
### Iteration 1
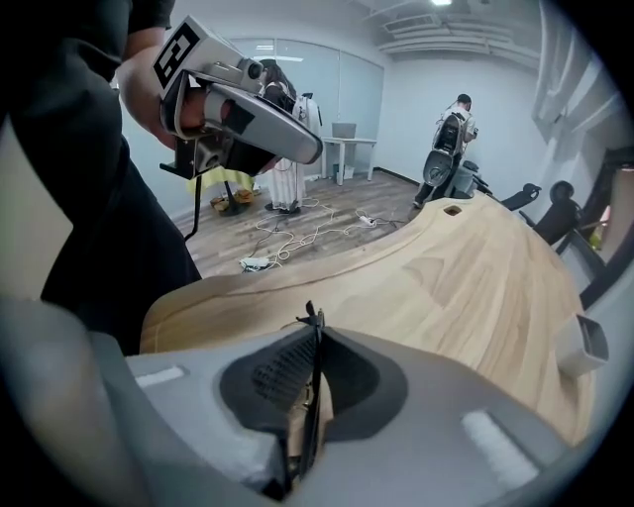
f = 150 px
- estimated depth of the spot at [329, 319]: 0.15 m

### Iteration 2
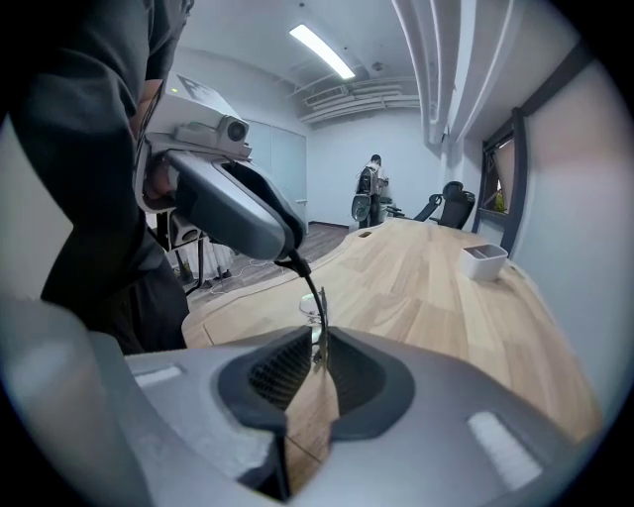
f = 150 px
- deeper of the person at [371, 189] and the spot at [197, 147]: the person at [371, 189]
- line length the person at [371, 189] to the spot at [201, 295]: 3.19 m
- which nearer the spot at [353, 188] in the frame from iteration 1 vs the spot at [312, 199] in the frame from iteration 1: the spot at [312, 199] in the frame from iteration 1

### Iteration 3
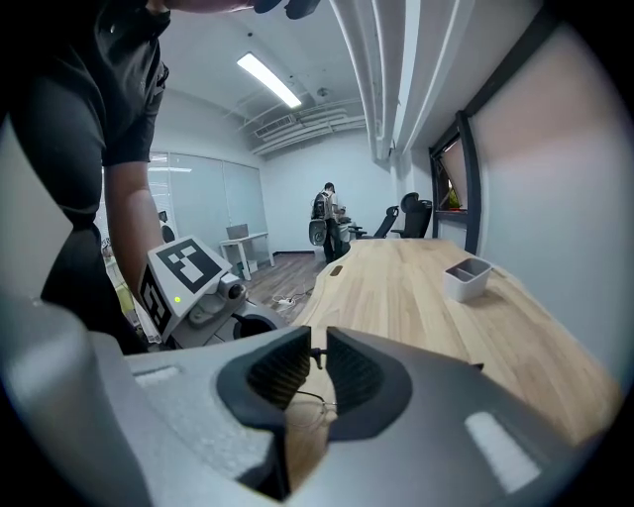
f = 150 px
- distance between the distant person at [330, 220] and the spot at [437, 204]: 1.90 m

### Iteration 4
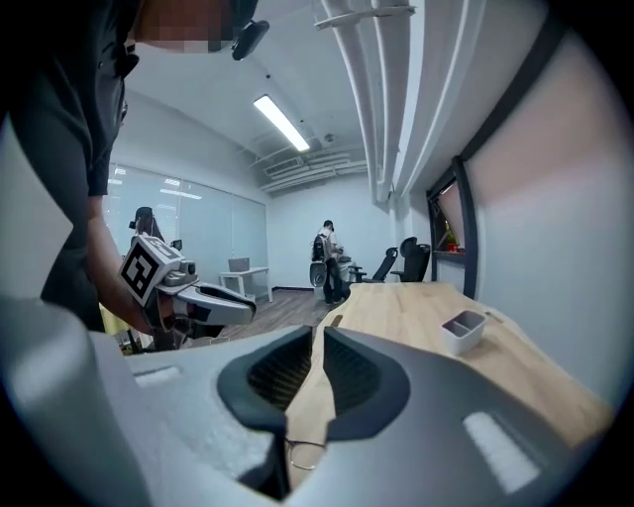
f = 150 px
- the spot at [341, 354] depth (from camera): 0.08 m
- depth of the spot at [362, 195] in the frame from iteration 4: 3.21 m
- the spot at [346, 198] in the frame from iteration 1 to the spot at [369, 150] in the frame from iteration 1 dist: 1.59 m
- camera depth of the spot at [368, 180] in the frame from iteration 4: 3.15 m
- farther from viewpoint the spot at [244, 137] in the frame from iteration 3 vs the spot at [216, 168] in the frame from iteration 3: the spot at [244, 137] in the frame from iteration 3
